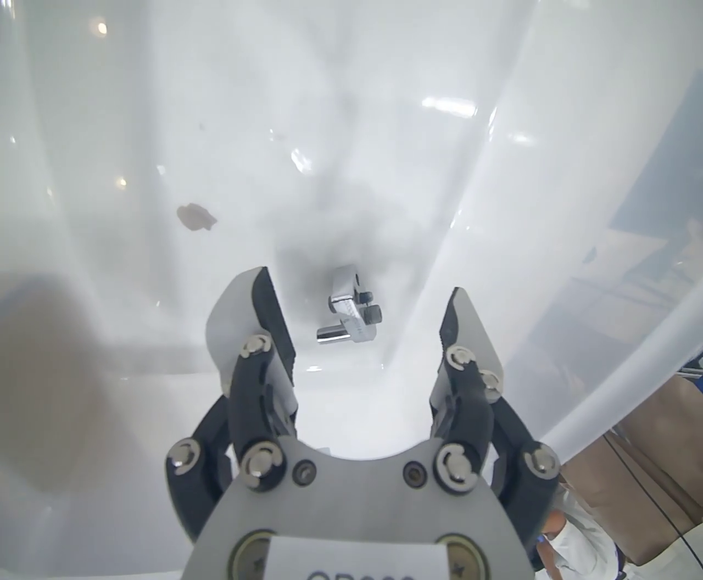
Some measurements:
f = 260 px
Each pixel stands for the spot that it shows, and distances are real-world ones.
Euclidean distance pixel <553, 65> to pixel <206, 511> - 19.7 centimetres.
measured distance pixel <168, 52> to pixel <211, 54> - 1.3 centimetres.
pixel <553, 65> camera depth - 10.1 centimetres.
